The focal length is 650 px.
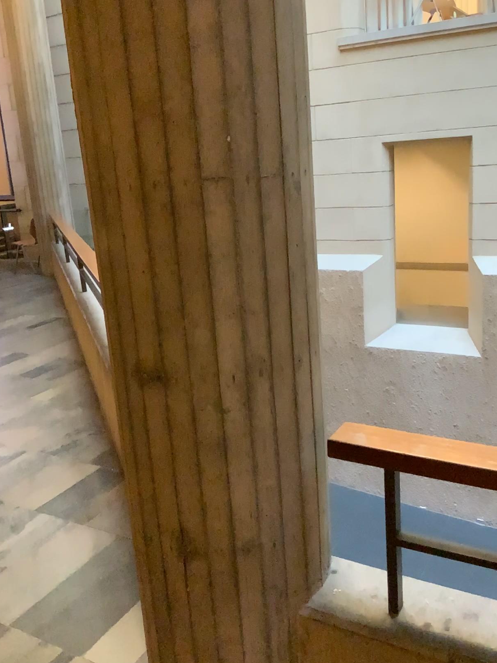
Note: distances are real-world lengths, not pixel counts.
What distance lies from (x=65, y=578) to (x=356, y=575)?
1.34m

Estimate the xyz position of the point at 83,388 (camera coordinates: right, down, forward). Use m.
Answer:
(-1.15, 0.40, 4.59)

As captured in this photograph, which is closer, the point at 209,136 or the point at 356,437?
the point at 209,136

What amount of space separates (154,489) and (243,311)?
1.61 feet

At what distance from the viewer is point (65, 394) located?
455 centimetres

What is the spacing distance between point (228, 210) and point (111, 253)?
0.29 meters

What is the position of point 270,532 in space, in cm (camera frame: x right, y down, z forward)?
(5, 48, 157)

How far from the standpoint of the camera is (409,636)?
155 centimetres

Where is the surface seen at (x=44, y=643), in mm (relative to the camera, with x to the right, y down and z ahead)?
(-695, 1056, 2271)

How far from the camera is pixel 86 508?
3094mm

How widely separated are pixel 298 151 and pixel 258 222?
21 centimetres

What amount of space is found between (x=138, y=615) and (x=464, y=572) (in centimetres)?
115

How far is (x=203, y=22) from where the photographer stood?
1240 millimetres

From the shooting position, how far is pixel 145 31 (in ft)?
4.11

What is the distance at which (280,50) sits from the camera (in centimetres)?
135

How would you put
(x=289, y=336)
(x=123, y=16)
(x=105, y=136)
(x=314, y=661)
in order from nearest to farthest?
(x=123, y=16)
(x=105, y=136)
(x=289, y=336)
(x=314, y=661)

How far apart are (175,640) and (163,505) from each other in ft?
1.29

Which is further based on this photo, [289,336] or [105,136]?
[289,336]

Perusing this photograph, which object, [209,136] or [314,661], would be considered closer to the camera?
[209,136]

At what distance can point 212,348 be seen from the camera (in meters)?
1.42

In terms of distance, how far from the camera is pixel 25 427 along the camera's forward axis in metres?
4.07

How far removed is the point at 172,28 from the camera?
1243 mm

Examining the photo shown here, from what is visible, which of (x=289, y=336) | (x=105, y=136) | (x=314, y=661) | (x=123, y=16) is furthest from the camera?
(x=314, y=661)
